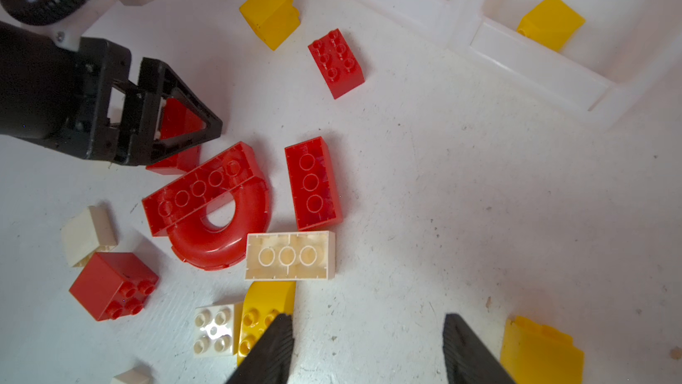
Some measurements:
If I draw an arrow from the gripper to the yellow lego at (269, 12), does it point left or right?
Left
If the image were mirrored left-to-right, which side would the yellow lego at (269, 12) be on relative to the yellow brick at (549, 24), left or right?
Right
